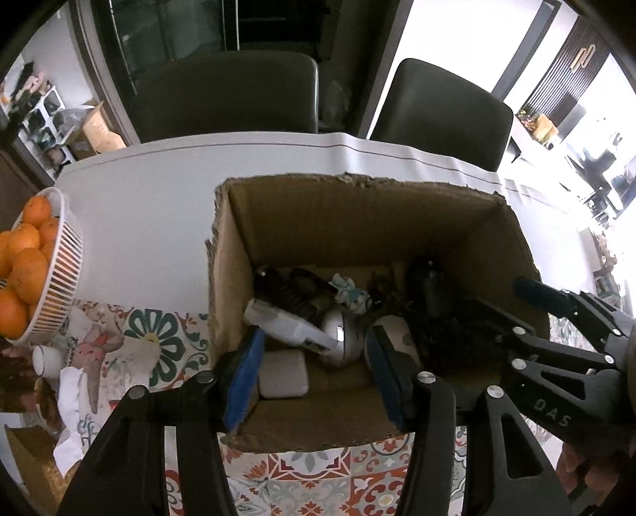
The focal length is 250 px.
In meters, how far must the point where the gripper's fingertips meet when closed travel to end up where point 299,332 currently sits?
0.051

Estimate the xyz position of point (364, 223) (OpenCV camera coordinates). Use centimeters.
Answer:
(3.8, -3.6, 18.6)

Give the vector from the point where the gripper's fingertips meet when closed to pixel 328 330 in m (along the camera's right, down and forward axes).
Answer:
(0.012, 0.021, 0.091)

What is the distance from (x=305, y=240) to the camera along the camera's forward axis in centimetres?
20.7

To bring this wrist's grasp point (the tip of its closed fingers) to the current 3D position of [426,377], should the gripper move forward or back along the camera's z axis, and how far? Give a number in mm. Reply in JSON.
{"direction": "back", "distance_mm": 58}

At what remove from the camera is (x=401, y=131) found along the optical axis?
50.6cm

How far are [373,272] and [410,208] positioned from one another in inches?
4.69

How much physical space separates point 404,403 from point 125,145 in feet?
5.936

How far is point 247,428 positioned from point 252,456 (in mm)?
150

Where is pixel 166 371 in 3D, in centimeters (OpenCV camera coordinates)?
(-16.9, 11.6, 22.3)

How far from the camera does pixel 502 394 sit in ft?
0.187

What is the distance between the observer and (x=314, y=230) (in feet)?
0.627

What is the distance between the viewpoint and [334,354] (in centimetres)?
21.4

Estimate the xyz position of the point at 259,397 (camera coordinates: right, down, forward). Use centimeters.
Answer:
(-5.0, 11.5, 19.5)

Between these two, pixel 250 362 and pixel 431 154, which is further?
pixel 431 154

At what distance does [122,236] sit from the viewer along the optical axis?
0.883ft

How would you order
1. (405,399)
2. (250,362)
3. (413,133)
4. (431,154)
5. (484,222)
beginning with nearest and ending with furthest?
(405,399) → (250,362) → (484,222) → (431,154) → (413,133)

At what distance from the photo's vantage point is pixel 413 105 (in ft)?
1.485

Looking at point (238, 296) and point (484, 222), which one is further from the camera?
point (484, 222)

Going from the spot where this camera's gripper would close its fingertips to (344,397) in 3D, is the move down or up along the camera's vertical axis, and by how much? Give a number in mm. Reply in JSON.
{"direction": "down", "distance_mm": 77}

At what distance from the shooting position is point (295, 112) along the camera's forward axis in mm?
361

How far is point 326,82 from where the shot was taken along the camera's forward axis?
3.680ft

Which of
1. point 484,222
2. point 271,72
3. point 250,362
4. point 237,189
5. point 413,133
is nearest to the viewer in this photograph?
point 250,362

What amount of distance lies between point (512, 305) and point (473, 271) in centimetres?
6.3

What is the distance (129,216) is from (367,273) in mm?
348

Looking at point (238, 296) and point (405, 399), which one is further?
point (238, 296)

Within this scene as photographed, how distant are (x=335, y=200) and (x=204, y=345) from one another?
0.205 metres
